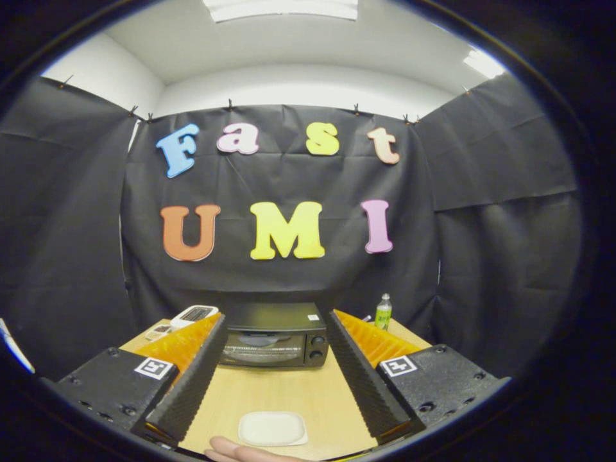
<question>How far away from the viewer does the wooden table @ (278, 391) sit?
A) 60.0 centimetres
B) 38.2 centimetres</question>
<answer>B)</answer>
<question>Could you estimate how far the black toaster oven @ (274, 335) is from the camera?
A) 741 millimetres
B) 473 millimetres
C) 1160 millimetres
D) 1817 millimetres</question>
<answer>B)</answer>
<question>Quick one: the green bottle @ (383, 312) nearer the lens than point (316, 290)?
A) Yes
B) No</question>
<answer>A)</answer>
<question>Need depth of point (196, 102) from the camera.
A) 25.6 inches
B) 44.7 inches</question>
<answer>B)</answer>
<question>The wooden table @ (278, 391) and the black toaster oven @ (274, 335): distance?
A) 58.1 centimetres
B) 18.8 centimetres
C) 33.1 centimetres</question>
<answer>B)</answer>
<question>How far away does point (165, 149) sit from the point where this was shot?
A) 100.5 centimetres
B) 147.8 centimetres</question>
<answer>A)</answer>
